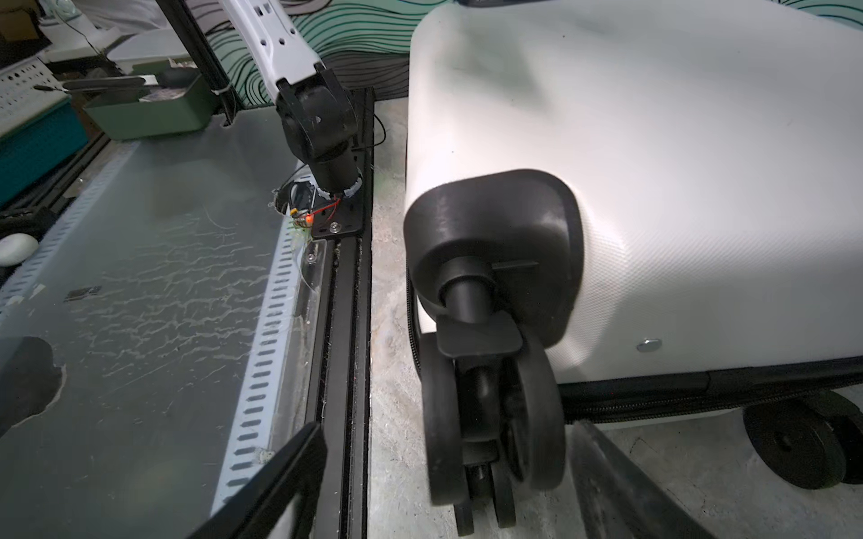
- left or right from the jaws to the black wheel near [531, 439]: Right
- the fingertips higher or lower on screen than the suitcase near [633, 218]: Lower
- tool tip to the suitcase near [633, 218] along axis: 5.6cm
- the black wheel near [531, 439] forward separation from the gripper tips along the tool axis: 1.1cm
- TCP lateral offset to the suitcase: 7.8cm right
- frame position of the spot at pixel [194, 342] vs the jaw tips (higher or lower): Higher
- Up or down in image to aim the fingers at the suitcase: Up
